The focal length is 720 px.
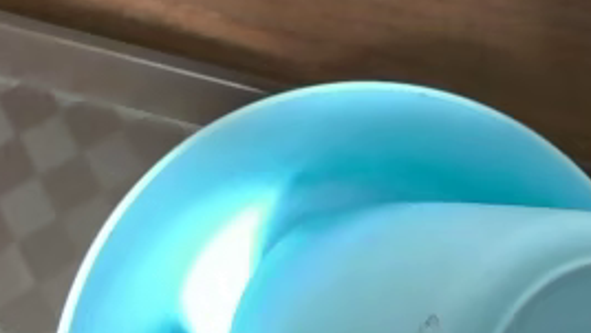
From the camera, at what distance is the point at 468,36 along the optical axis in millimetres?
198

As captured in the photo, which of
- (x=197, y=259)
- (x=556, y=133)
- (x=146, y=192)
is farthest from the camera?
(x=556, y=133)

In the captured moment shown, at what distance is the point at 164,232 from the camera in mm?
158

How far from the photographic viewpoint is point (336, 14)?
0.659 feet

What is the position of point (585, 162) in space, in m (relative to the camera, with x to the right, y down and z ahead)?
(0.080, -0.001, 0.190)

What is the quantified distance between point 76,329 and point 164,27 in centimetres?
9.2

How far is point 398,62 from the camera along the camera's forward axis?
19.8cm

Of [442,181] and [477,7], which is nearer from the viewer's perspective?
[442,181]

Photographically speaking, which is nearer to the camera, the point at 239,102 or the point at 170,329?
the point at 170,329

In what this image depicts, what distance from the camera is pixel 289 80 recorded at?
0.200 metres

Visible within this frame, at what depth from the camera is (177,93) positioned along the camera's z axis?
19.5 centimetres

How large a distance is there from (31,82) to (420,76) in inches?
4.15

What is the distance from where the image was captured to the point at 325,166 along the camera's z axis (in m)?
0.161

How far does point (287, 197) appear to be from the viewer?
166mm

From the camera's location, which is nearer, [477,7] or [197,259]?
[197,259]

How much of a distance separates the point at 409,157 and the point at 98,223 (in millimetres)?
87

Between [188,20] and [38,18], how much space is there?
0.042 m

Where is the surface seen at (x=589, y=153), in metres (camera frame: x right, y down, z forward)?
(0.081, -0.004, 0.191)

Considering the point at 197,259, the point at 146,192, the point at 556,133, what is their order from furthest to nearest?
the point at 556,133, the point at 197,259, the point at 146,192

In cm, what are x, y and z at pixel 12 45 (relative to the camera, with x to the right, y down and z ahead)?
(-7.6, -3.3, 20.0)

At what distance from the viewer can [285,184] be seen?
0.538 ft

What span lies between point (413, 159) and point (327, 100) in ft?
0.079

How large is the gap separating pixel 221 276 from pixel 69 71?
71mm
